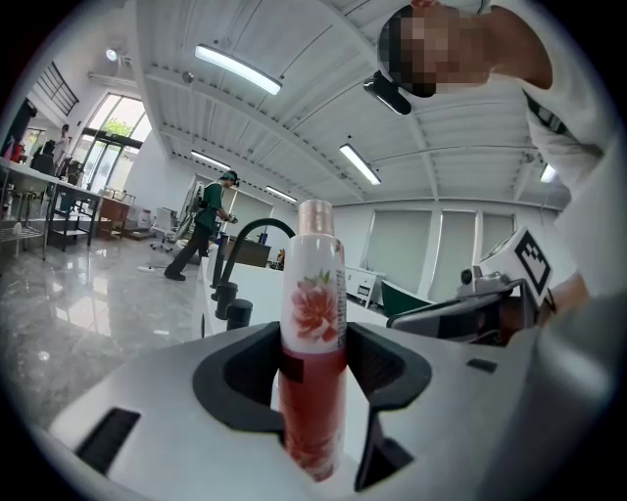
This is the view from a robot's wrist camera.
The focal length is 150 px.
**Question:** How far from the camera would you say the point at (176,218) is? Use centimetres. Answer in JSON.
**Answer:** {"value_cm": 416}

**Question:** Find a person and give the pixel. Answer in JSON.
**Answer:** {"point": [200, 235]}

